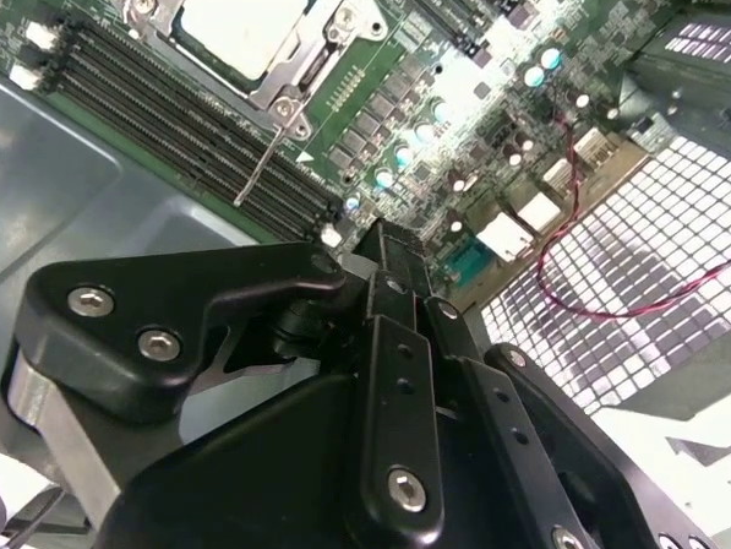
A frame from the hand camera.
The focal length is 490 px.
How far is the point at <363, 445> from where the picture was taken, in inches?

The depth is 2.7 in.

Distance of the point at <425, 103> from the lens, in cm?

I'd say 22.4 cm.

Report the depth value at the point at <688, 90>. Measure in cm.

Approximately 18.4 cm.

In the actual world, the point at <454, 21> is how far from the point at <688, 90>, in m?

The distance is about 0.095 m.

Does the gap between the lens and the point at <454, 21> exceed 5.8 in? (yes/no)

yes

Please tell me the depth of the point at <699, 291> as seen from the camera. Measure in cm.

It's roughly 15.0 cm from the lens.

